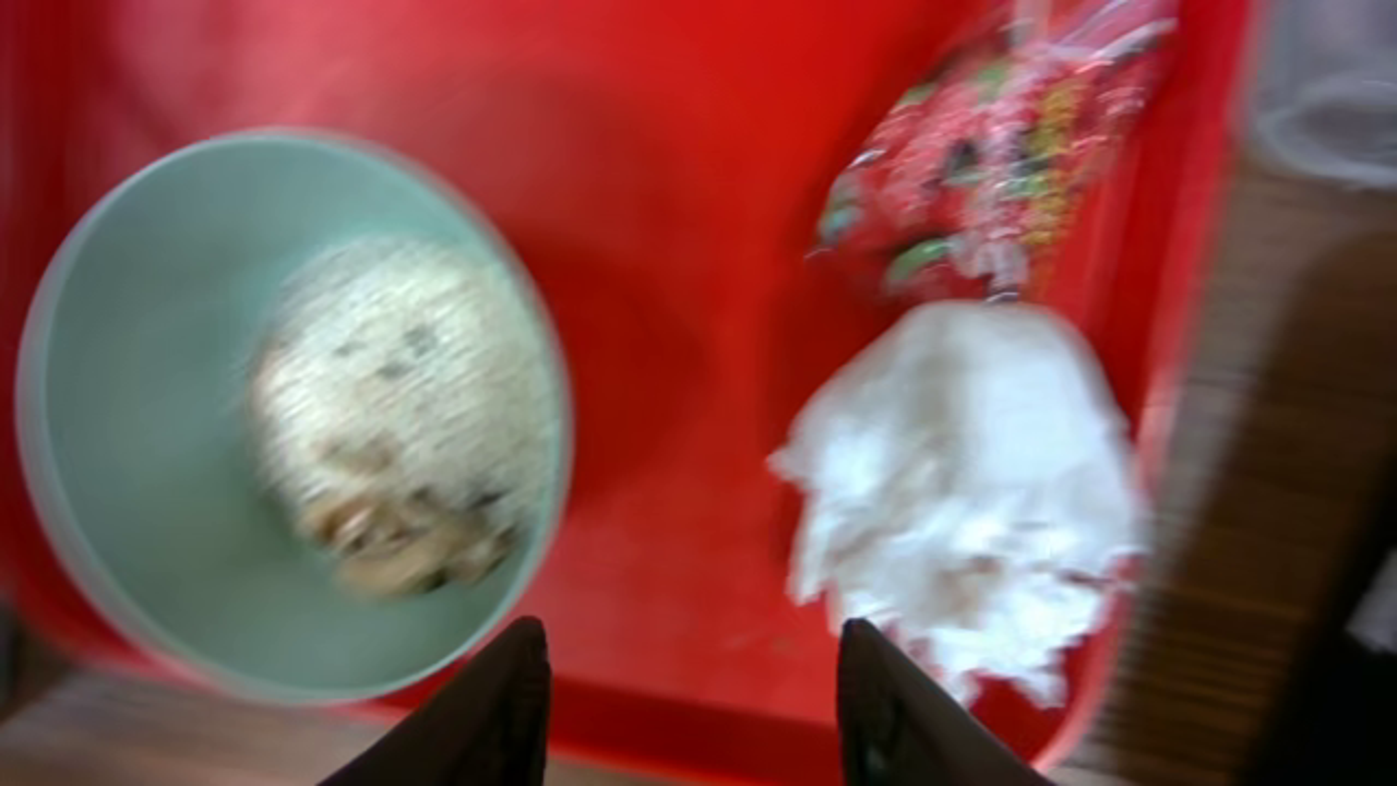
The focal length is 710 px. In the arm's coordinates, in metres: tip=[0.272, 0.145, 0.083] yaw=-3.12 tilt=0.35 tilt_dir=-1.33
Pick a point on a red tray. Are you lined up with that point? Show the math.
Red tray: pixel (642, 123)
Going straight down, the gripper lands at: (722, 491)
Gap right in the picture ≈ -0.021 m
Gap up in the picture ≈ 0.095 m
Picture right, in the arm's axes = (cos(yaw), sin(yaw)) = (cos(-3.12), sin(-3.12)) = (-1.000, -0.022)
Picture up, in the arm's axes = (-sin(yaw), cos(yaw)) = (0.022, -1.000)
Move = gap right · picture right + gap up · picture up = -0.021 · (-1.000, -0.022) + 0.095 · (0.022, -1.000) = (0.023, -0.095) m
Target = tip + move = (0.272, 0.145) + (0.023, -0.095) = (0.295, 0.050) m
Distance to move = √(0.023² + (-0.095)²) = 0.098 m
Lined up (within 0.02 m)? 0.098 ≥ 0.02, so no
